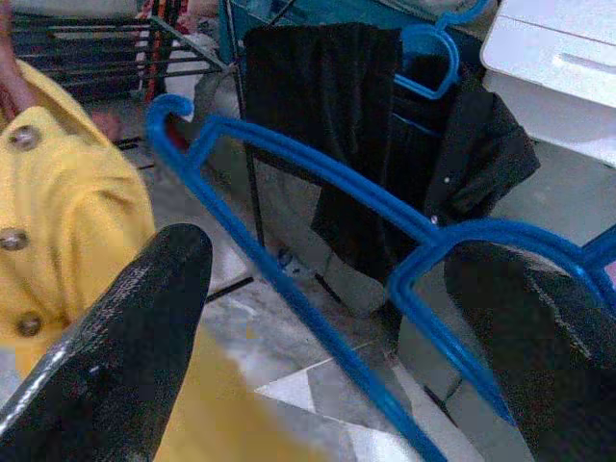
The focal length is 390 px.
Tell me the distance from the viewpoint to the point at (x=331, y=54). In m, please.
The camera is 0.445 m from the point at (x=331, y=54).
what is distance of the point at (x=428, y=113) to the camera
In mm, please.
The camera is 467 mm from the point at (x=428, y=113).
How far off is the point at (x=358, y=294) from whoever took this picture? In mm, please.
Approximately 941 mm.
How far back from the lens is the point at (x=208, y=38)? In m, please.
That's 1.022 m.
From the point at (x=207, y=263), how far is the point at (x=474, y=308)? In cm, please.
~6.3 cm
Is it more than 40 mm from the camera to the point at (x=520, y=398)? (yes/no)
yes
